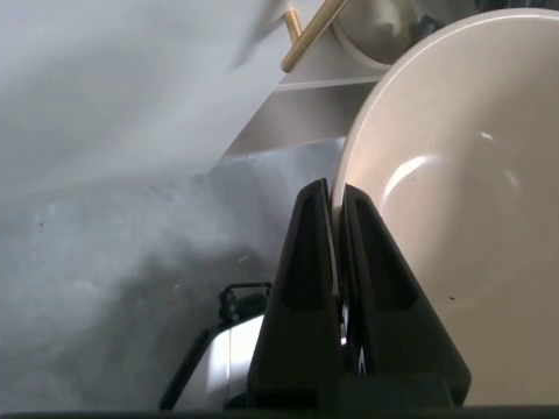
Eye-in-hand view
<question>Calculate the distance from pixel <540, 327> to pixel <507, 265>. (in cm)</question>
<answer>2.9 centimeters</answer>
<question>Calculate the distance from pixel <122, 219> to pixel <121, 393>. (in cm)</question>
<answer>32.2 centimeters</answer>
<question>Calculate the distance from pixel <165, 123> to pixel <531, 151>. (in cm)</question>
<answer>34.0 centimeters</answer>
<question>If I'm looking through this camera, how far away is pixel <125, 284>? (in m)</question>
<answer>0.731 meters</answer>
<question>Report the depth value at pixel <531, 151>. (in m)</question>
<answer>0.159 meters</answer>
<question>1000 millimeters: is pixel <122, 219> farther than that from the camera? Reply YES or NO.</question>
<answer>NO</answer>
